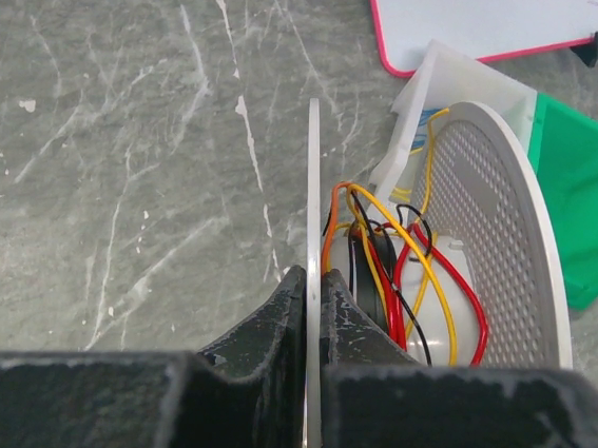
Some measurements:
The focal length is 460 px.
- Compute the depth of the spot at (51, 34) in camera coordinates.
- 42.5 cm
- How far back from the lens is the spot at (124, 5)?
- 44.9 cm
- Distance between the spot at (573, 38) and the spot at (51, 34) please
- 54.3 cm
